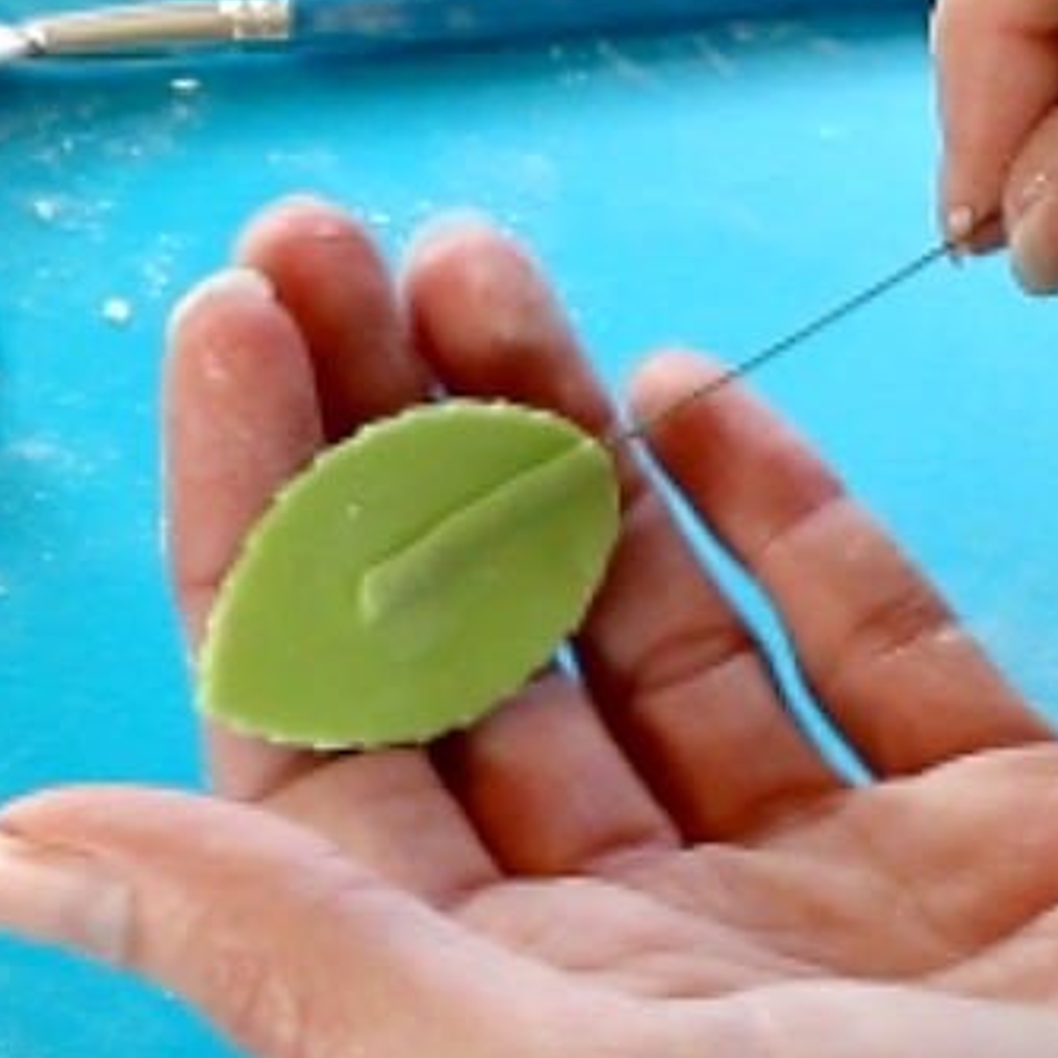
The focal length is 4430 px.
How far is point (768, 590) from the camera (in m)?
0.539
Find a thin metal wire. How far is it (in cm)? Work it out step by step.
Location: (783, 343)
Edge pixels: (609, 445), (955, 245)
Size in pixels = sqrt((955 - 609)^2 + (445 - 245)^2) = 400 px
True size ≈ 5.2 cm
Depth = focal length * true size / size in pixels = 4430 * 5.2 / 400 = 57.6 cm
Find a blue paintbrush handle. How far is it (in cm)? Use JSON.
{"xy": [635, 4], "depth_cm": 63.9}
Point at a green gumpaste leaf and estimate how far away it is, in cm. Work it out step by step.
Location: (410, 578)
Edge pixels: (207, 711), (603, 448)
Size in pixels = sqrt((603 - 207)^2 + (711 - 448)^2) = 475 px
True size ≈ 5.4 cm
Depth = focal length * true size / size in pixels = 4430 * 5.4 / 475 = 50.4 cm
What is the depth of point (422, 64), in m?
0.631
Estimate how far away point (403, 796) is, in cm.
49.4
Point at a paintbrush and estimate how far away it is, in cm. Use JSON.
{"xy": [381, 14], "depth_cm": 62.5}
